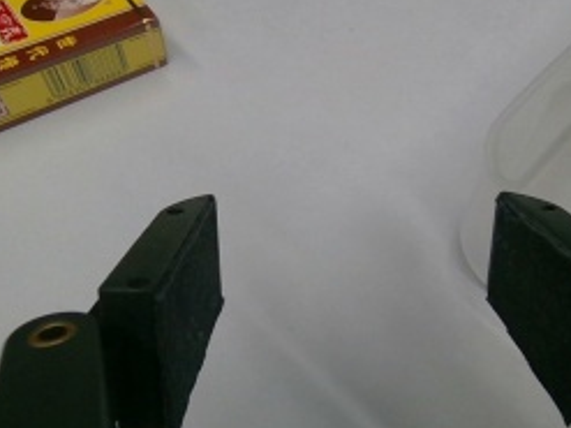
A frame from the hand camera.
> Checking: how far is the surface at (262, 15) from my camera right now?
0.241 metres from the camera.
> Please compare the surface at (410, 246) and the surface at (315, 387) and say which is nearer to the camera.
The surface at (315, 387), I think.
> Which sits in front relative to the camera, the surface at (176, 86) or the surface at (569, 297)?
The surface at (569, 297) is the nearer one.
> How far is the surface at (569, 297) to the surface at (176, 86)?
0.181 metres or so.
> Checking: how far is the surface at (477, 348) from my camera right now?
Somewhere near 0.161 metres.
